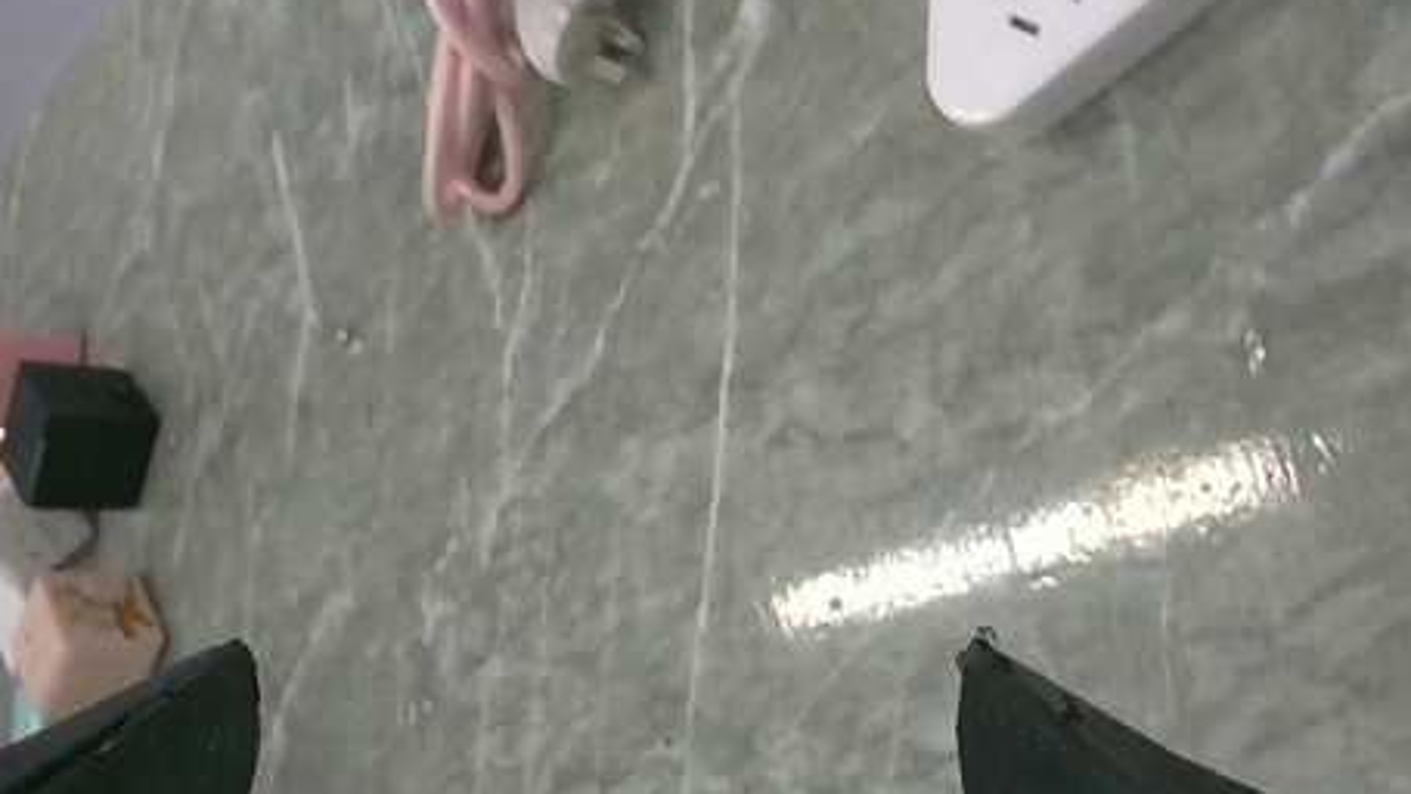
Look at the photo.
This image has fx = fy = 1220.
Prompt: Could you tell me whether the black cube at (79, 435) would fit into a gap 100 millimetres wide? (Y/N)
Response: Y

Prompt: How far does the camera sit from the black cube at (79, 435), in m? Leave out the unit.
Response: 0.635

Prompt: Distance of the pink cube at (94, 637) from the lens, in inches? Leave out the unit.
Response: 24.5

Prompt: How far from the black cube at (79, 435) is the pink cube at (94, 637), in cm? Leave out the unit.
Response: 10.6

